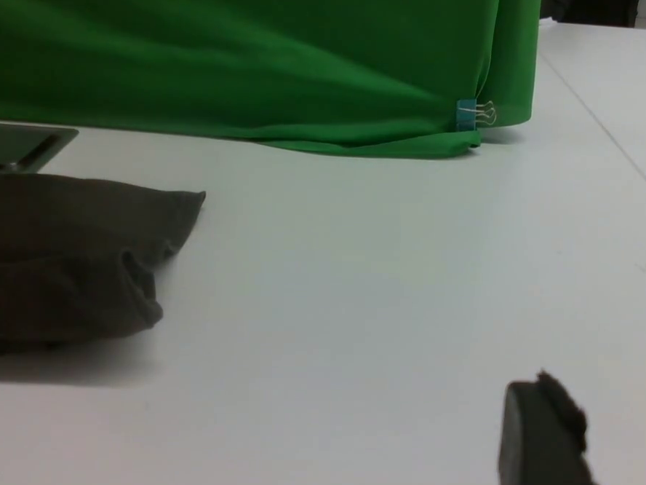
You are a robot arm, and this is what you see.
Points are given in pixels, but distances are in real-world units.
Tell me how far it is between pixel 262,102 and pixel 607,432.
About 17.9 inches
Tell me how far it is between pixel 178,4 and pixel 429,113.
About 10.3 inches
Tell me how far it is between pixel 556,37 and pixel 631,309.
About 32.8 inches
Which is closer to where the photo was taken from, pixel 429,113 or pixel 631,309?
Pixel 631,309
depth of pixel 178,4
About 25.0 inches
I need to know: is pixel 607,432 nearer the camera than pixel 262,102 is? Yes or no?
Yes
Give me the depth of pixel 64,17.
About 25.7 inches
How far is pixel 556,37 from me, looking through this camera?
About 45.1 inches
